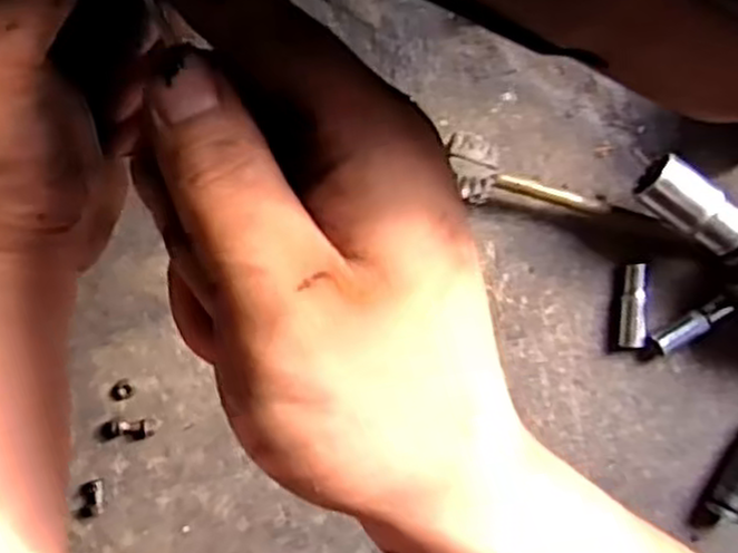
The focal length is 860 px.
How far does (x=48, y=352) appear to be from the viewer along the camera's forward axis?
0.895ft

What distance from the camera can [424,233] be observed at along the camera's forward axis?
0.194 metres

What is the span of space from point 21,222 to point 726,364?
1.944 ft

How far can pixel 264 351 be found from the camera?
18.1cm

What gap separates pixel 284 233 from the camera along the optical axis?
187mm

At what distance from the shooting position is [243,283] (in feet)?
0.598

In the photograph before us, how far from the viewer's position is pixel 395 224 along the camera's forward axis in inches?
7.55

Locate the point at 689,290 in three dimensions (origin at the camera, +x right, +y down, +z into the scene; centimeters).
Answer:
(24.2, 1.1, 66.6)

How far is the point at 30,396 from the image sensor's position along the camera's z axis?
0.264m

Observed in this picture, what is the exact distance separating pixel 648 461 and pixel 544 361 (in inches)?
4.74

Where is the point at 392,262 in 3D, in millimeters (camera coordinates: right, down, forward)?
(5, -3, 188)

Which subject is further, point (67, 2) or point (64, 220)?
point (64, 220)

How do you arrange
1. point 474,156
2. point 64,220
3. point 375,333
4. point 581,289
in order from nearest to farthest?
point 375,333, point 64,220, point 474,156, point 581,289

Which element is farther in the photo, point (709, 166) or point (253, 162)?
point (709, 166)

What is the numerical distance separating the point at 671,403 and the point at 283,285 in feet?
1.925

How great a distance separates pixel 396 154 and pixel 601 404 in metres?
0.531

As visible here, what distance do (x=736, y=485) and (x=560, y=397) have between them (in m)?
0.158

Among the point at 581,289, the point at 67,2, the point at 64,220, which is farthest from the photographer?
the point at 581,289

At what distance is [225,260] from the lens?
0.184m

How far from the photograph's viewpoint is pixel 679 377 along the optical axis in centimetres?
69.8

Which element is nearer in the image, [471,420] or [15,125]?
[471,420]

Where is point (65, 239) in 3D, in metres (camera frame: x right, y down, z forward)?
(-0.098, -0.012, 0.275)

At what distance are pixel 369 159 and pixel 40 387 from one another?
0.463ft
